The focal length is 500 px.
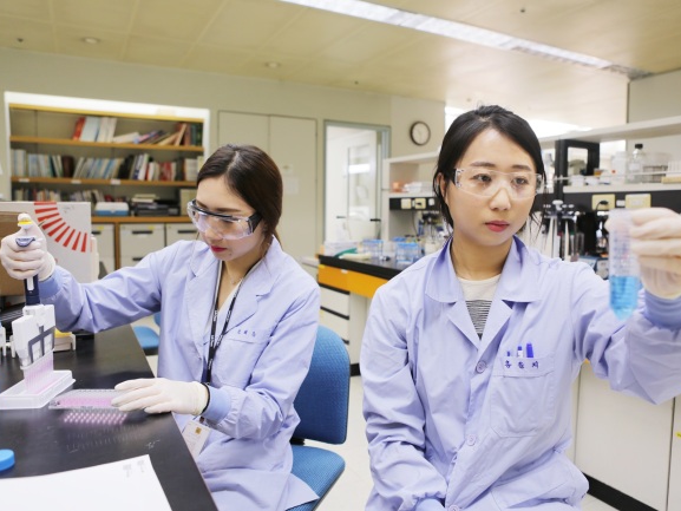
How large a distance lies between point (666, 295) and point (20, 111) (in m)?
6.26

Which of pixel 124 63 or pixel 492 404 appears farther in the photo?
pixel 124 63

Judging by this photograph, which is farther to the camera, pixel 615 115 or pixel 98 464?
pixel 615 115

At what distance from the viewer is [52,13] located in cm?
402

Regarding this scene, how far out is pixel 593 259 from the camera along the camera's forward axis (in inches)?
106

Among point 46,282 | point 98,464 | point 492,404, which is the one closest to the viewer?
point 98,464

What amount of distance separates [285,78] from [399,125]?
5.79 ft

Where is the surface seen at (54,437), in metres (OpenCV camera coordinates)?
(-0.54, 0.34, 0.95)

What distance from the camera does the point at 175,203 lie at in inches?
231

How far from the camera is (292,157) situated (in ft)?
20.5

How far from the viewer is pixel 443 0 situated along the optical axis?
368 cm

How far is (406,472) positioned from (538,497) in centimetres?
27

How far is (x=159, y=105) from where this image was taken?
559 cm

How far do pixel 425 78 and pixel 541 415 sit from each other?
17.9ft

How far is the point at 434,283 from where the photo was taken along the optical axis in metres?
1.15

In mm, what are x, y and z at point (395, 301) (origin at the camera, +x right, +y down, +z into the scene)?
(132, 109, 1169)

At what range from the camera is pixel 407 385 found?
110 cm

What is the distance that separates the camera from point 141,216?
5.55 metres

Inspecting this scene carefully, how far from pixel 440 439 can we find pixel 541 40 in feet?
14.7

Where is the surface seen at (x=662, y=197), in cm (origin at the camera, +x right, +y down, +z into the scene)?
(163, -29, 245)

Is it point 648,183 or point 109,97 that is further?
point 109,97

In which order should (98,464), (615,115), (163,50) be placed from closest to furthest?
1. (98,464)
2. (163,50)
3. (615,115)

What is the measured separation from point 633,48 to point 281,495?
5303mm
